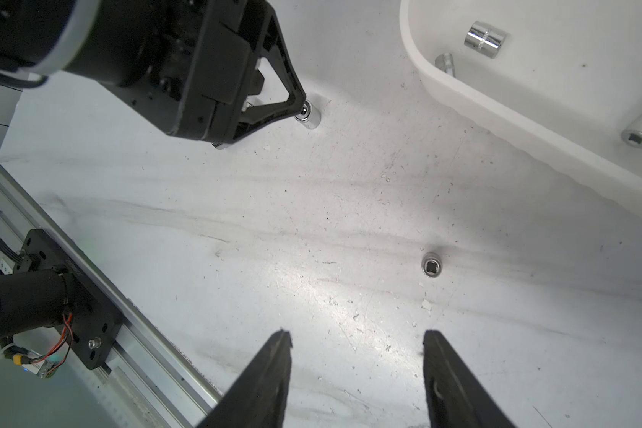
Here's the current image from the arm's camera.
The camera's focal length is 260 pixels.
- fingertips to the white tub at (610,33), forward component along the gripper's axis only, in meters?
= 0.155
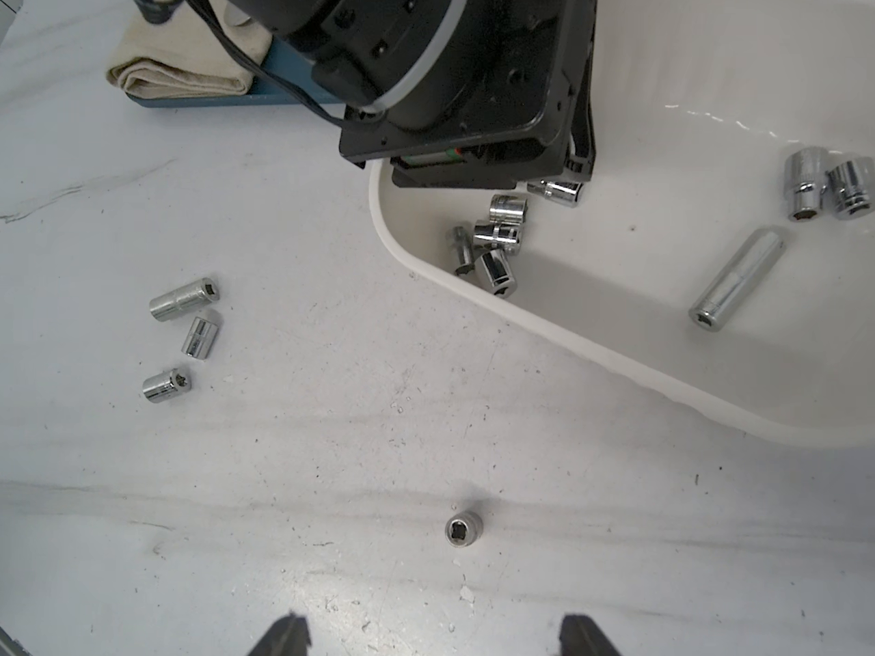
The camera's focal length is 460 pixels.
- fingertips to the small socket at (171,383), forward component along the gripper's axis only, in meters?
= 0.221
